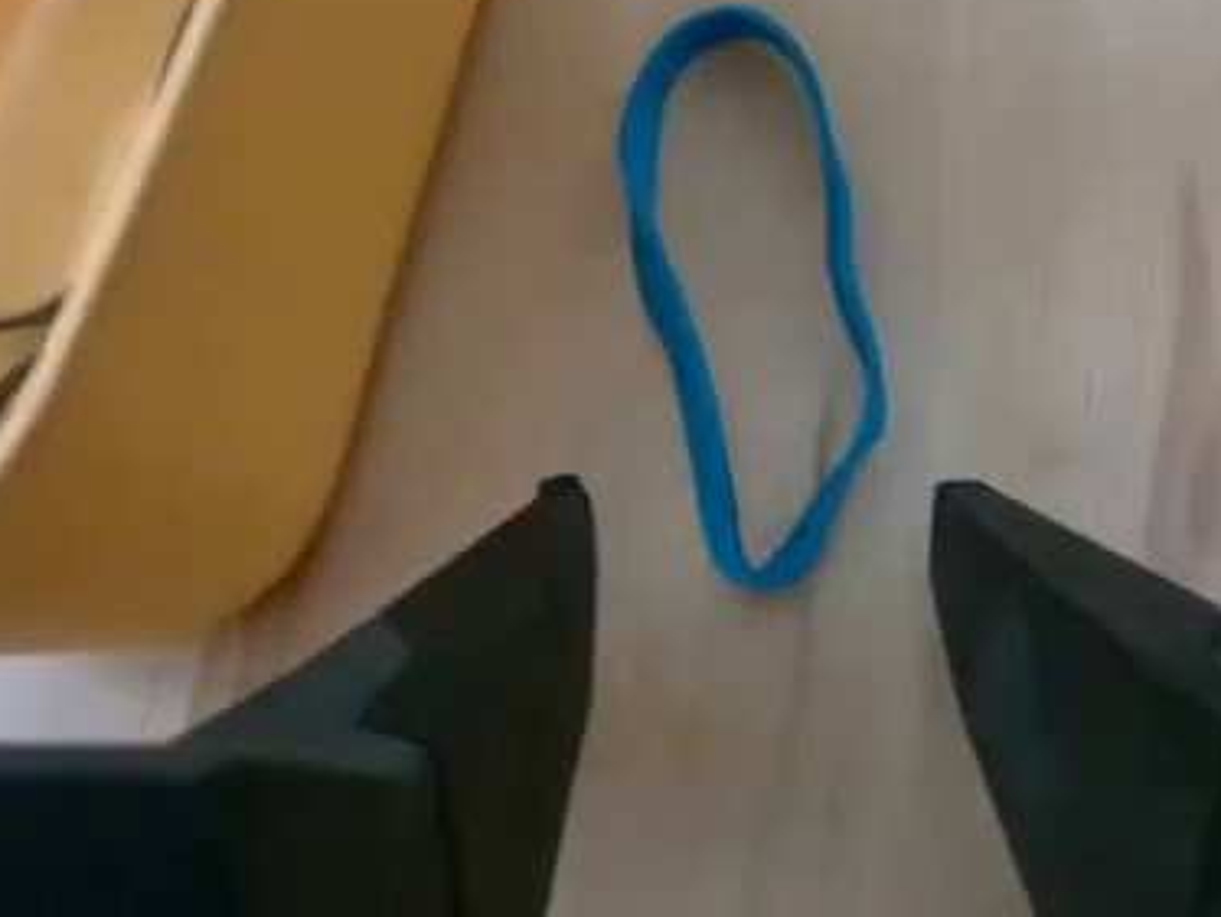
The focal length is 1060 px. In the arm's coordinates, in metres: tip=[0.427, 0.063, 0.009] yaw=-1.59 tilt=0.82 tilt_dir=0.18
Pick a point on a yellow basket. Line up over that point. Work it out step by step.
Yellow basket: at (321, 233)
Where the gripper would land: (784, 553)
Error right in the picture ≈ -0.046 m
Error up in the picture ≈ 0.030 m
Picture right, in the arm's axes = (cos(yaw), sin(yaw)) = (cos(-1.59), sin(-1.59)) = (-0.019, -1.000)
Picture up, in the arm's axes = (-sin(yaw), cos(yaw)) = (1.000, -0.019)
Move = error right × picture right + error up × picture up = -0.046 × (-0.019, -1.000) + 0.030 × (1.000, -0.019) = (0.031, 0.045) m
Goal = tip + move = (0.427, 0.063) + (0.031, 0.045) = (0.458, 0.108) m
Distance to move = √(0.031² + 0.045²) = 0.055 m
Already lined up (within 0.02 m)? 0.055 ≥ 0.02, so no
